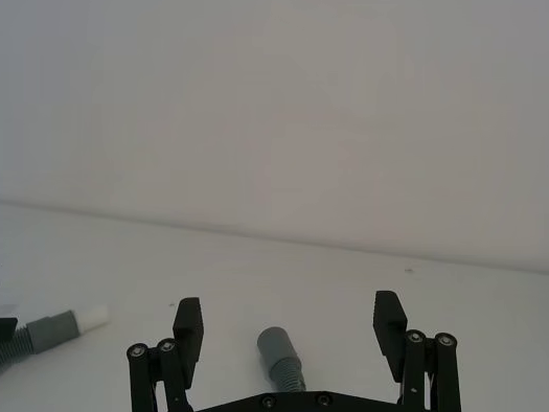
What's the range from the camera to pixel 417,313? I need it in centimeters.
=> 43.6 centimeters
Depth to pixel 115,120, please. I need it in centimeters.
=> 52.7 centimeters
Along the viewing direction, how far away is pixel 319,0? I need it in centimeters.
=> 42.2 centimeters
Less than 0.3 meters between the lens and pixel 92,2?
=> no
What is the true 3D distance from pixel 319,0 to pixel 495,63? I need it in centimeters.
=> 19.1 centimeters
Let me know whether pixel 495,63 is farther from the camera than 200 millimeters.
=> yes
